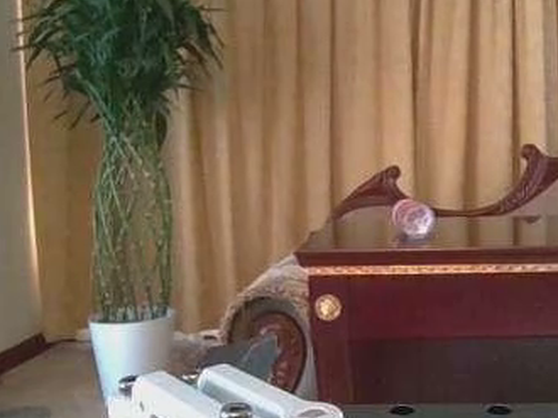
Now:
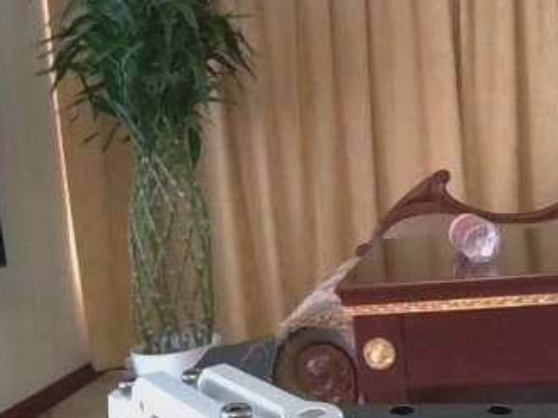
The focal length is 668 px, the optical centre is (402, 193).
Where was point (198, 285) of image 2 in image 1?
[157, 260]
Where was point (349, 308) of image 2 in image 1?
[304, 269]
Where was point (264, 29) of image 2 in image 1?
[234, 23]
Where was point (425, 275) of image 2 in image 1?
[370, 245]
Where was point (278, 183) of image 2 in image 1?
[238, 170]
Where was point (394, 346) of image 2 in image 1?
[341, 302]
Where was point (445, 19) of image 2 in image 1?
[405, 26]
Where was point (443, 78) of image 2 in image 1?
[400, 81]
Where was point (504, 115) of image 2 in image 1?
[455, 120]
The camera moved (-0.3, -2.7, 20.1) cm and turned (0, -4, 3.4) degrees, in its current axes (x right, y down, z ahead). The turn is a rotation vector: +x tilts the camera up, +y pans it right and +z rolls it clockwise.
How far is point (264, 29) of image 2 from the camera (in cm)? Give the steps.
Match in image 1: (234, 23)
Lens distortion: small
Without the rotation = (234, 23) rotated by (0, 4, -3.4) degrees = (273, 34)
Parallax in x = 273 − 264 = 9 px, too small to triangulate
Estimated depth ≈ 306.6 cm
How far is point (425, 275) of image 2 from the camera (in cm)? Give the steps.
Match in image 1: (370, 245)
Lens distortion: small
Without the rotation = (370, 245) rotated by (0, 4, -3.4) degrees = (420, 245)
Parallax in y = 245 − 275 = -30 px
Pixels from centre = 245 − 193 = 52 px
Depth = (focal length × move down − pixels from centre × move ahead) ÷ parallax = (668 × (-2.7) − 52 × 20.1) ÷ (-30) = (-1803.6 − 1045.2) ÷ (-30) = -2848.8 ÷ (-30) = 95.0 cm
